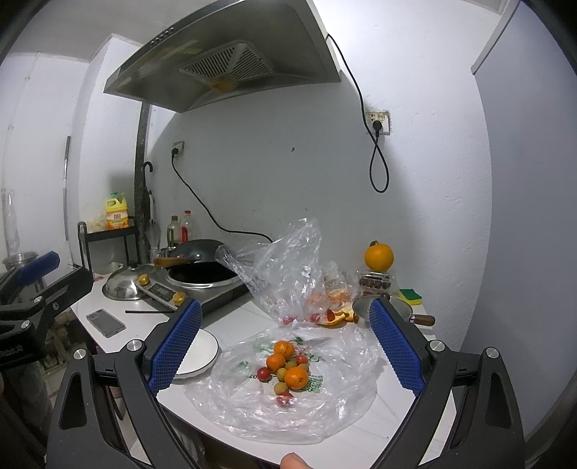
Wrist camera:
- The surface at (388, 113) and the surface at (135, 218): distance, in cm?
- That's roughly 140.7 centimeters.
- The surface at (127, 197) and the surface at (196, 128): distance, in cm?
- That's roughly 61.3 centimeters.
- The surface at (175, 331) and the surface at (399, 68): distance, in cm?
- That's roughly 101.4 centimeters.
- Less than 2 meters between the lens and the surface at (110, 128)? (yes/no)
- Yes.
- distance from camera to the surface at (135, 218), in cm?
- Looks like 111.9 centimeters.
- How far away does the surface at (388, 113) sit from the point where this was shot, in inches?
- I'd estimate 26.2 inches.
